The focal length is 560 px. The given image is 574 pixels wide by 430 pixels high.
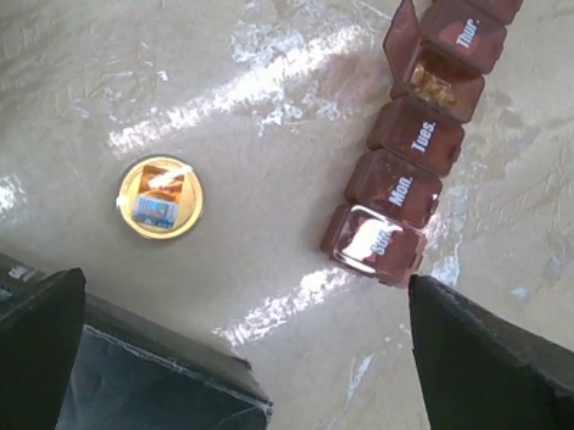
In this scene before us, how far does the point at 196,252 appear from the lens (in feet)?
0.863

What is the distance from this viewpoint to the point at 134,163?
10.01 inches

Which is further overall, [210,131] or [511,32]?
[511,32]

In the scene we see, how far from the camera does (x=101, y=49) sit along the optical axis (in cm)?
24.9

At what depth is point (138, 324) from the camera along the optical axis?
23.5cm

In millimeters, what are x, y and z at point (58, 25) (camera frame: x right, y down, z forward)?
(-102, -85, 244)

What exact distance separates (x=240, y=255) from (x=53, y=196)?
8.9 centimetres

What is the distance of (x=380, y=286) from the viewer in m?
0.288

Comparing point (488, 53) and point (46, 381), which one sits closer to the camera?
point (46, 381)

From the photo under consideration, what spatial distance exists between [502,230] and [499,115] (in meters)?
0.063

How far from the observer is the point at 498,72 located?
304 mm

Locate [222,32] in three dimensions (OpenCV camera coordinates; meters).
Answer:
(-0.031, -0.087, 0.264)

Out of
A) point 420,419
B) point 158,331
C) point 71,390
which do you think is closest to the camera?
point 71,390

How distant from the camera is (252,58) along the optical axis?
10.54 inches

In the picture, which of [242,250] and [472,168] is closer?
[242,250]

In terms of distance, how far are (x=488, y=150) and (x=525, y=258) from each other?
0.063 metres

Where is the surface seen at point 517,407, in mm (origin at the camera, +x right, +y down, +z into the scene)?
(34, 29, 85)

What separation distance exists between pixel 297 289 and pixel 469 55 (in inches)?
5.61

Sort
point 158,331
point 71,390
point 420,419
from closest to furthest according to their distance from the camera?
point 71,390 → point 158,331 → point 420,419

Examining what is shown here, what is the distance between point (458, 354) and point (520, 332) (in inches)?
0.51

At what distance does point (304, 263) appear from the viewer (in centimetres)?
27.7

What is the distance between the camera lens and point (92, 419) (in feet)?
0.665

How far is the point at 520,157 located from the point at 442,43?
8.3cm
